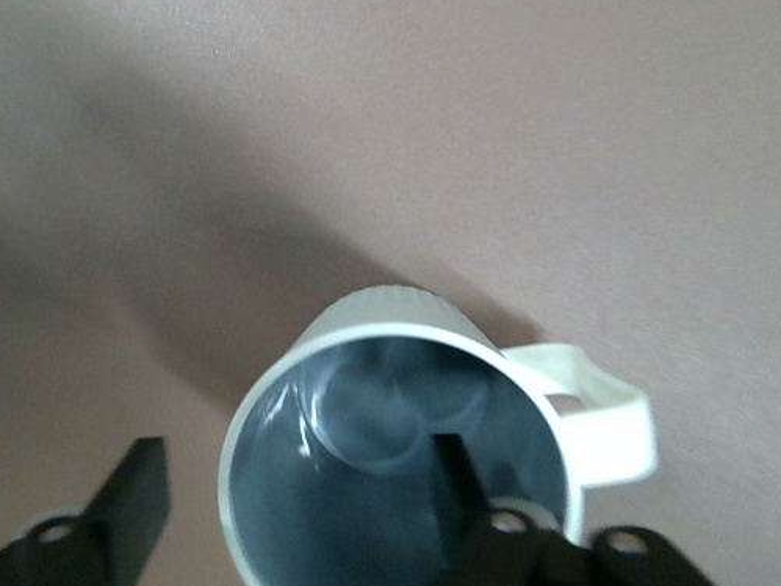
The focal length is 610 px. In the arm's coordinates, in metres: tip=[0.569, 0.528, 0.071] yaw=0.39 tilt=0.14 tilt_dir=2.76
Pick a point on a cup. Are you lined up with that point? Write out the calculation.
Cup: pixel (327, 453)
Where the gripper would land: (323, 402)
Offset right in the image ≈ 0.002 m
Offset up in the image ≈ -0.017 m
Image right, in the arm's axes = (cos(yaw), sin(yaw)) = (cos(0.39), sin(0.39)) = (0.925, 0.380)
Image up, in the arm's axes = (-sin(yaw), cos(yaw)) = (-0.380, 0.925)
Move = offset right × image right + offset up × image up = 0.002 × (0.925, 0.380) + (-0.017) × (-0.380, 0.925) = (0.008, -0.015) m
Goal = tip + move = (0.569, 0.528) + (0.008, -0.015) = (0.577, 0.513) m
Length of the move = √(0.008² + (-0.015)²) = 0.017 m
Lined up (within 0.02 m)? 0.017 < 0.02, so yes
